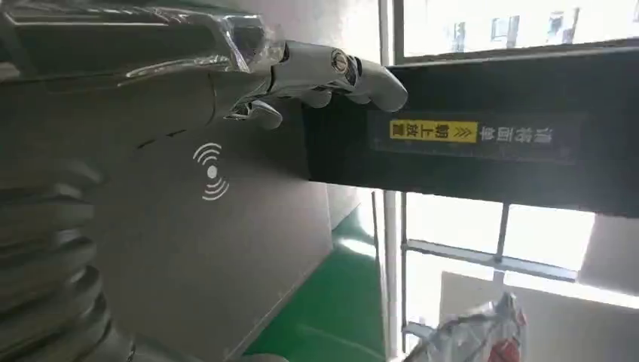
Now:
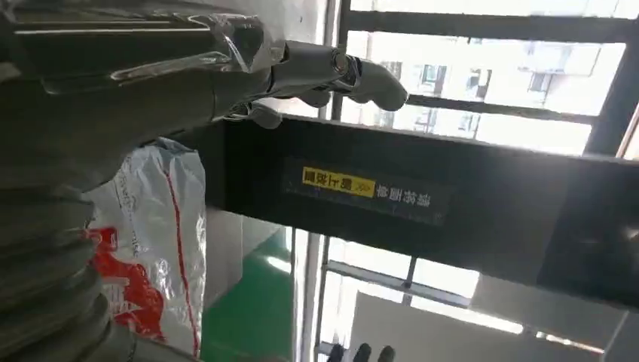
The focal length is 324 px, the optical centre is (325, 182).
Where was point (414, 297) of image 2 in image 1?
[507, 273]
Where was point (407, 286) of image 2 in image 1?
[497, 261]
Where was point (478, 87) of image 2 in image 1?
[564, 31]
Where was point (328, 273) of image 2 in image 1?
[409, 252]
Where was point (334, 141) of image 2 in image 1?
[419, 85]
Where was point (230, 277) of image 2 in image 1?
[321, 251]
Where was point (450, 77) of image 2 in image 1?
[526, 27]
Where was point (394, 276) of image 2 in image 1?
[481, 251]
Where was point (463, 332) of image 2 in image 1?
[571, 309]
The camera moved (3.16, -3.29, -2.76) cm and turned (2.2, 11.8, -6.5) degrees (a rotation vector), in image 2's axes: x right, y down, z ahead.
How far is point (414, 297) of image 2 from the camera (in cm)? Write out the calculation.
Match in image 1: (507, 273)
Lens distortion: small
With the camera's turn undone = (507, 273) rotated by (-2.2, -11.8, 6.5) degrees = (418, 293)
Disparity in x = 418 − 414 = 4 px, too small to triangulate
Depth ≈ 259.4 cm
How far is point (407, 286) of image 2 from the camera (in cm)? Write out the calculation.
Match in image 1: (497, 261)
Lens distortion: small
With the camera's turn undone = (497, 261) rotated by (-2.2, -11.8, 6.5) degrees = (411, 282)
Disparity in x = 411 − 407 = 4 px, too small to triangulate
Depth ≈ 266.8 cm
